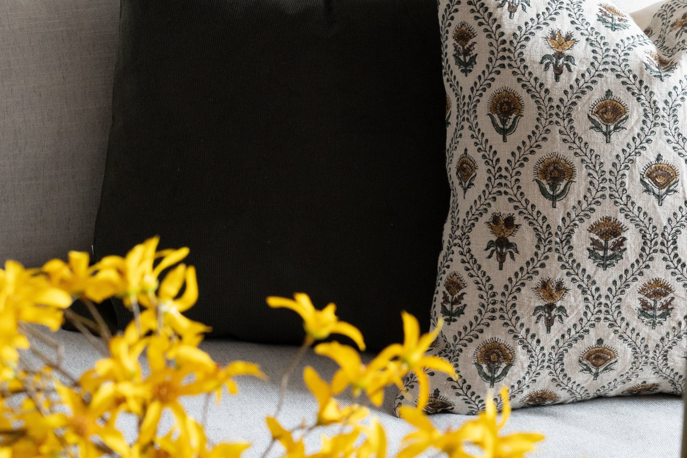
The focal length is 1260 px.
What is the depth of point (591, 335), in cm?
119.7
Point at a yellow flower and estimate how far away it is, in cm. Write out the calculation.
Position in the image: (417, 355)
Endpoints: (402, 312), (427, 402)
Apparent size = √((427 - 402)² + (402 - 312)²) = 93 px
Real size ≈ 5.8 cm
Depth = focal length × real size / apparent size = 1260 × 5.8 / 93 = 78.6 cm
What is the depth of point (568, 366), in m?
1.210
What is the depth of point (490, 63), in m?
1.209
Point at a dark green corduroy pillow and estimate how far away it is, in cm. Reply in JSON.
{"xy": [280, 116], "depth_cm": 129.9}
